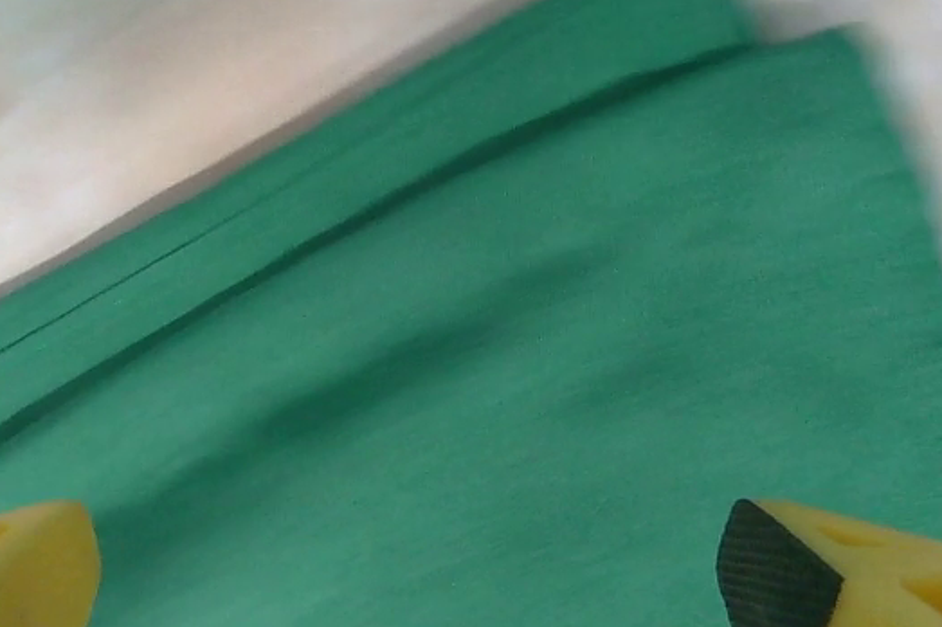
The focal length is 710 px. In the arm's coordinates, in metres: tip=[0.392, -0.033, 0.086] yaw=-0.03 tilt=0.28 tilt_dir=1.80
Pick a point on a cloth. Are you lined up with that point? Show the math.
Cloth: at (411, 413)
Going straight down, the gripper lands at: (434, 360)
Error right in the image: about -0.006 m
Error up in the image: about -0.013 m
Image right, in the arm's axes = (cos(yaw), sin(yaw)) = (cos(-0.03), sin(-0.03)) = (1.000, -0.030)
Image up, in the arm's axes = (-sin(yaw), cos(yaw)) = (0.030, 1.000)
Move = error right * image right + error up * image up = -0.006 * (1.000, -0.030) + (-0.013) * (0.030, 1.000) = (-0.006, -0.013) m
Goal = tip + move = (0.392, -0.033) + (-0.006, -0.013) = (0.386, -0.046) m
Length of the move = sqrt((-0.006)^2 + (-0.013)^2) = 0.014 m
Lined up (within 0.02 m)? 0.014 < 0.02, so yes
